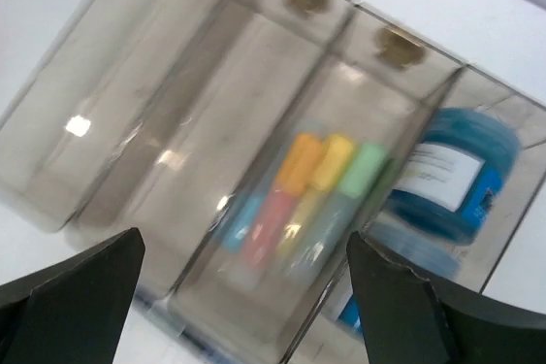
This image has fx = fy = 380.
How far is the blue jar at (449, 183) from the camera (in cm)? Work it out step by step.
Real size ≈ 8.6 cm
Opposite edges: (425, 231), (485, 114)
Size in pixels = √((485 - 425)² + (231 - 114)²) = 131 px
Depth = focal length × real size / size in pixels = 380 × 8.6 / 131 = 24.9 cm
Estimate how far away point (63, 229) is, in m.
0.305
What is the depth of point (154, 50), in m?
0.320
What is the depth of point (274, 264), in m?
0.290
